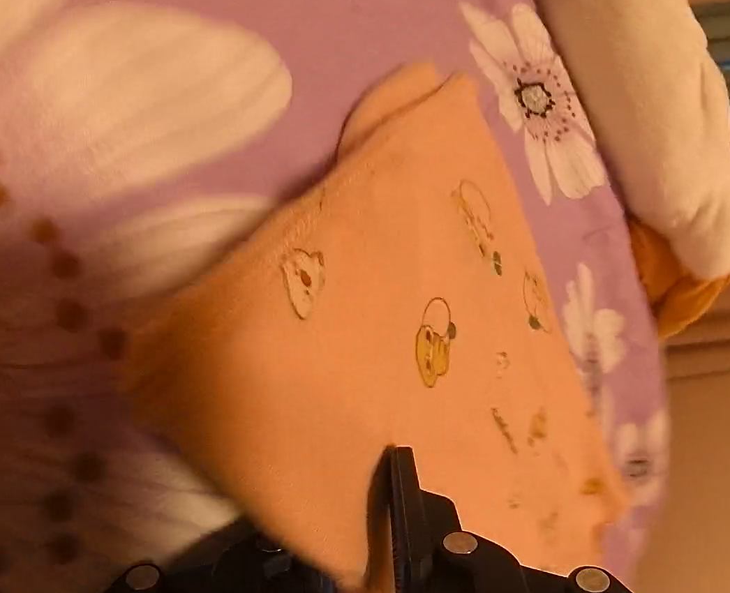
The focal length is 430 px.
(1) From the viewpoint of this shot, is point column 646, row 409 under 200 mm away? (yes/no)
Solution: no
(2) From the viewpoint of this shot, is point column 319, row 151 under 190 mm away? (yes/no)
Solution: yes
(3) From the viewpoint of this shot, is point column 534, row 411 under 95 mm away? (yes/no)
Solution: no
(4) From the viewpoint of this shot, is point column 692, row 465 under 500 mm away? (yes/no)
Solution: no
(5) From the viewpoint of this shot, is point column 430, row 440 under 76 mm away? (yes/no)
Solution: no
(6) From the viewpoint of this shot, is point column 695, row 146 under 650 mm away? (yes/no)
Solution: yes
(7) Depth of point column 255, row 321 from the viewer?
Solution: 88 mm
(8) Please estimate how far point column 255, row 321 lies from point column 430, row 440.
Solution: 72 mm
